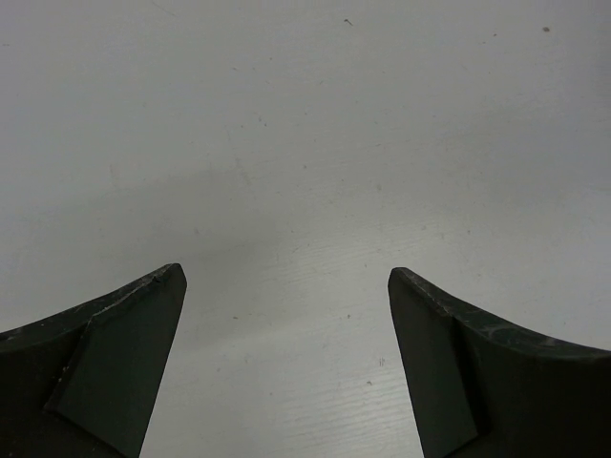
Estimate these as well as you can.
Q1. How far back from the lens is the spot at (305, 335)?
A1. 31.1 centimeters, roughly.

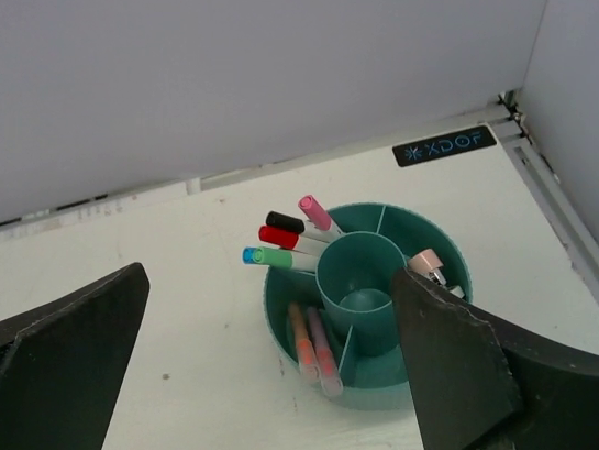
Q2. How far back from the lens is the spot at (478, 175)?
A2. 46.4 centimeters, roughly.

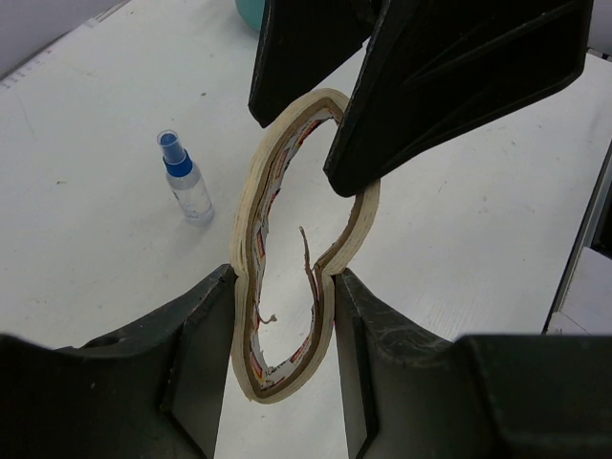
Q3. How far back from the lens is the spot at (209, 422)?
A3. 10.6 centimeters, roughly.

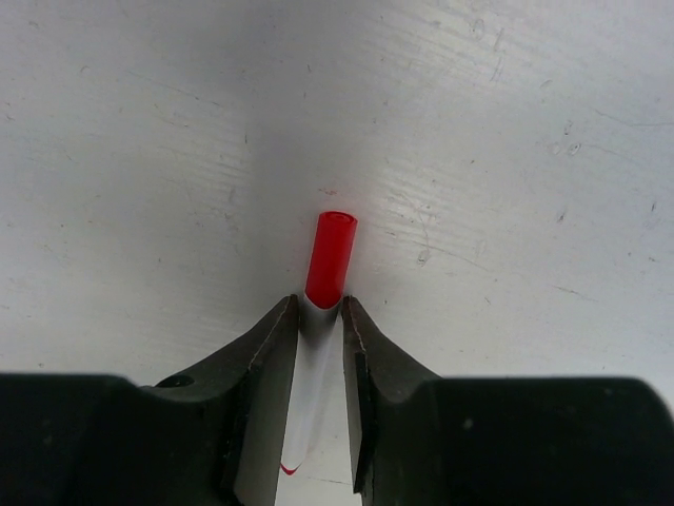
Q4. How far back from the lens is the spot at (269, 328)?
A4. 10.9 centimeters, roughly.

